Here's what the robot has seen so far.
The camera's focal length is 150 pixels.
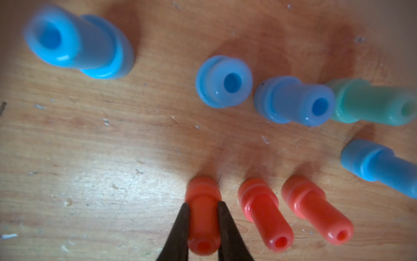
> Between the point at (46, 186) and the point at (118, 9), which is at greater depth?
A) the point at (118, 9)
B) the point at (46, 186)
B
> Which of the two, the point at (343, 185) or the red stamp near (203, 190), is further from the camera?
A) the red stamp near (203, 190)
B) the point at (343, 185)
B
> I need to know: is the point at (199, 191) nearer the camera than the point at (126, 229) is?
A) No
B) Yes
B
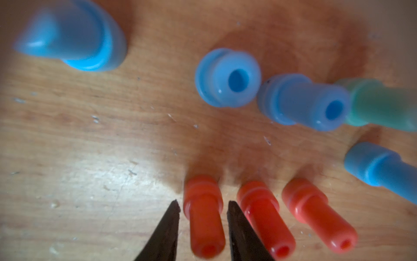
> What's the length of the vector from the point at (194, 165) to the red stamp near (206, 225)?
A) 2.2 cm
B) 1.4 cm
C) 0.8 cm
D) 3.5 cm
D
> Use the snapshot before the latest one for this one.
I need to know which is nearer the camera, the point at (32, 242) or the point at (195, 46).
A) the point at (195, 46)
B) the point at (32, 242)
A
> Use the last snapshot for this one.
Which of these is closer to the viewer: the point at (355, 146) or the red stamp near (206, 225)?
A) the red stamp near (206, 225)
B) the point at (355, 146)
A
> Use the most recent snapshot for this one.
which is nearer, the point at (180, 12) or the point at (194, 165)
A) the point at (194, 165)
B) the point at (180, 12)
B
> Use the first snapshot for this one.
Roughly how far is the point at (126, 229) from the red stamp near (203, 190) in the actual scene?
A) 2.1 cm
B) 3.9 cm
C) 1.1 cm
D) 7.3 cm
D
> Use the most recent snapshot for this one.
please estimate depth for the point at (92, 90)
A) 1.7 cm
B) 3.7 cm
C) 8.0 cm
C
